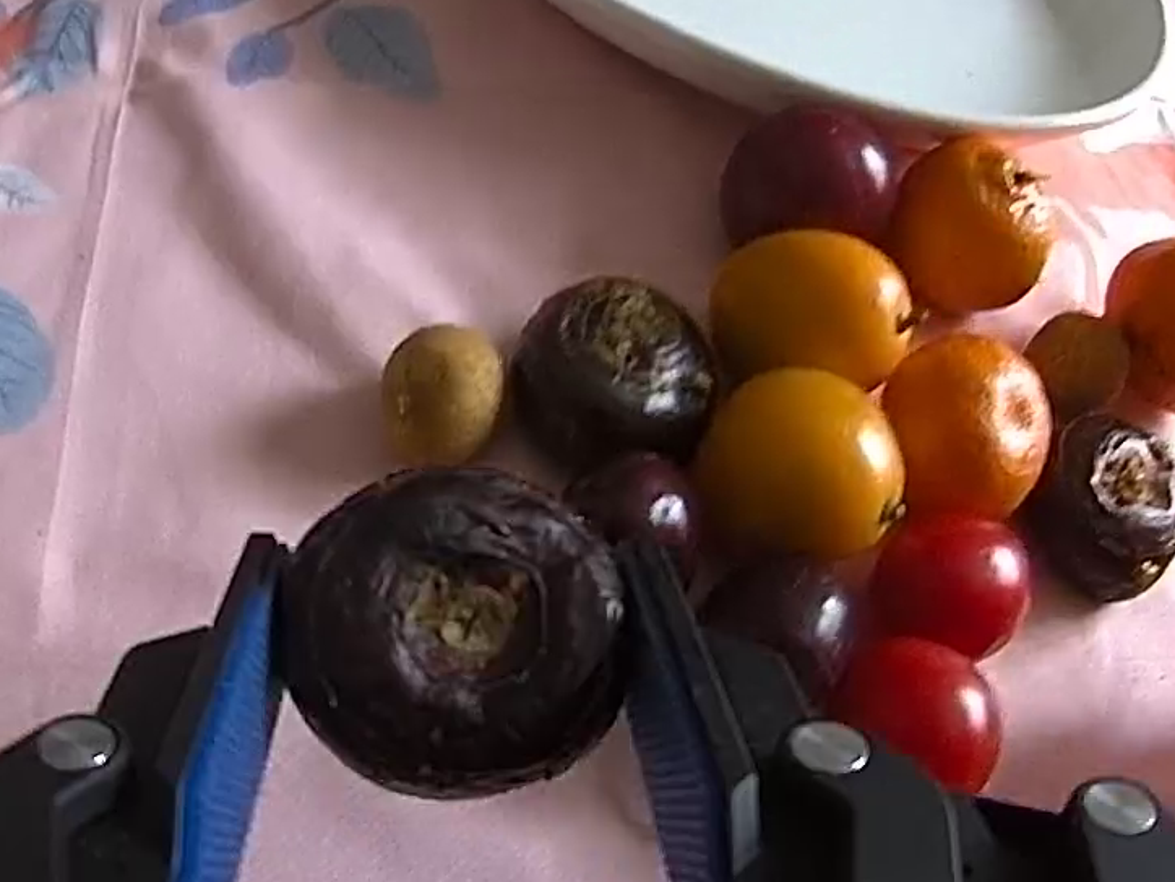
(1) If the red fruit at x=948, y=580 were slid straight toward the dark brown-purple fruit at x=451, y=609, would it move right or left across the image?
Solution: left
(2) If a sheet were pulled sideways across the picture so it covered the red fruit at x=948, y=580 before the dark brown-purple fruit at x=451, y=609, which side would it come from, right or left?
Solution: right
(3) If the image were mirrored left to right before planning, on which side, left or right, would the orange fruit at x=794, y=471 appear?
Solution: left
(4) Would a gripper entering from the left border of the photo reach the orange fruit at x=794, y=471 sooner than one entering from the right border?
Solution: no
